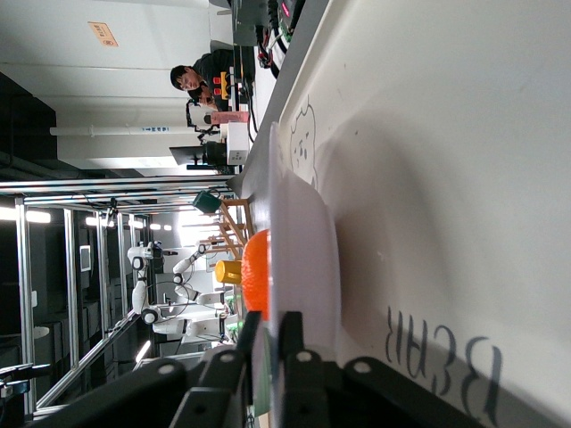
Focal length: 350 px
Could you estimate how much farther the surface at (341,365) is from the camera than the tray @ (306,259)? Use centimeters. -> 7.2 centimetres
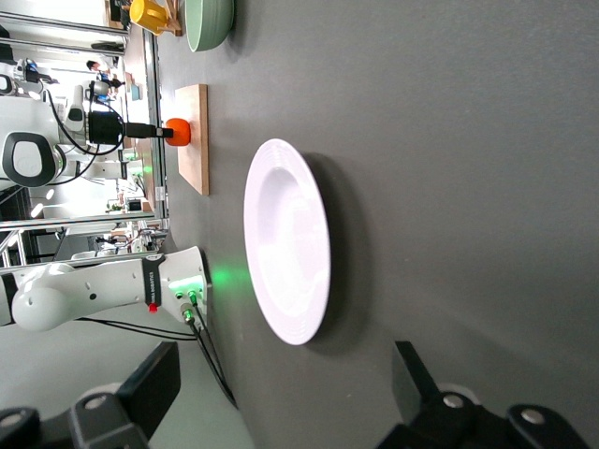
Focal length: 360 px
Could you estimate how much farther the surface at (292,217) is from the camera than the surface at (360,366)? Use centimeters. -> 8.3 centimetres
